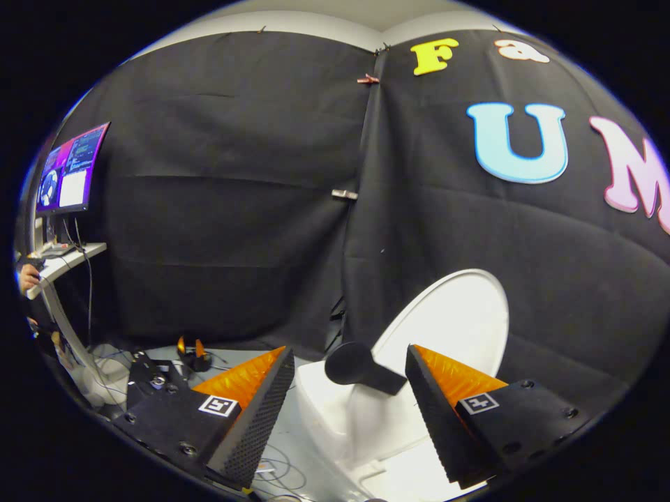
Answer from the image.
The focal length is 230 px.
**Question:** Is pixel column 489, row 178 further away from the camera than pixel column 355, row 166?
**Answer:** no

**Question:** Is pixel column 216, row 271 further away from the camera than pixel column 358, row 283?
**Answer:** no

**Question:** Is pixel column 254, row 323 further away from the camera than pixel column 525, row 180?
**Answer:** yes

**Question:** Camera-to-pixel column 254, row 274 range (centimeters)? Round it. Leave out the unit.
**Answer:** 99

